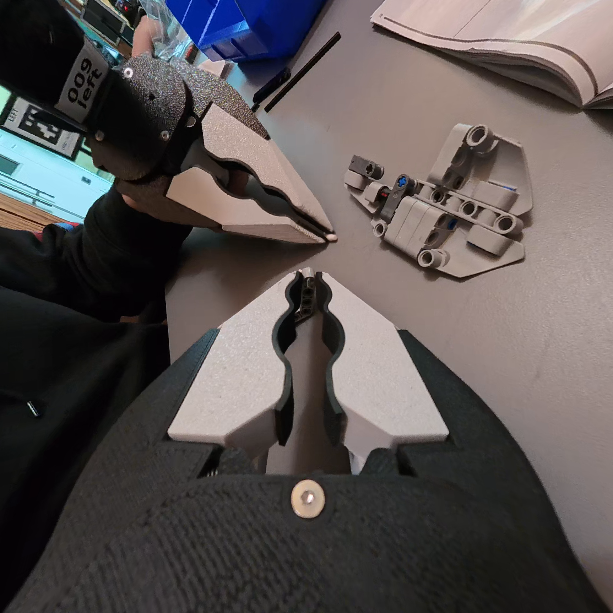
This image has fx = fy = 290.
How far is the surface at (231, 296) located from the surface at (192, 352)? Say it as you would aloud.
six inches
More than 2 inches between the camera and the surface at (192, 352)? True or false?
true
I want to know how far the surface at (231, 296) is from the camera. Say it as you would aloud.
nine inches
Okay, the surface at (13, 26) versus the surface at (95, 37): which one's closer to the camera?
the surface at (13, 26)
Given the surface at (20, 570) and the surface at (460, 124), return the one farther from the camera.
the surface at (20, 570)
